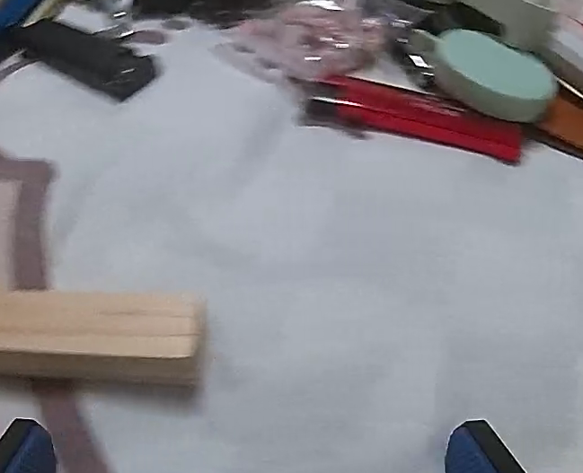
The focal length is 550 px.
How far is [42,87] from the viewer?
20.1 cm

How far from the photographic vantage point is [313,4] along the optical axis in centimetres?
21.3

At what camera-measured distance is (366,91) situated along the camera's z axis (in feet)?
0.628

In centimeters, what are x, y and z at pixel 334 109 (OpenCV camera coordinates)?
(1.5, -4.4, 19.0)

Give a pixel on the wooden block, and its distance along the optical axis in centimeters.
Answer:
(33, 334), 11.5 centimeters

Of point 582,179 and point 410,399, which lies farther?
point 582,179

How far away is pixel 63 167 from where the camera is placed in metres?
0.167

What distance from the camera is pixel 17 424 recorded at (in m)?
0.101

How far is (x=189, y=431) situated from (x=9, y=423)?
0.130 feet

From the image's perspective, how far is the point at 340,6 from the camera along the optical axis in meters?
0.212

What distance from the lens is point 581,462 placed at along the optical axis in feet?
0.364

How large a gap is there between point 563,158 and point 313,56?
0.331 ft

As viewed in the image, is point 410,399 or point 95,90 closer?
point 410,399

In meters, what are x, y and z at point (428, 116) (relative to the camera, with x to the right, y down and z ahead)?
(0.048, -0.042, 0.188)

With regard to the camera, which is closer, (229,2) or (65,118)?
(65,118)

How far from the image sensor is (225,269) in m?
0.144

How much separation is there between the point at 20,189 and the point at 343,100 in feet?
0.365

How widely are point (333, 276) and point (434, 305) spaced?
0.028 meters
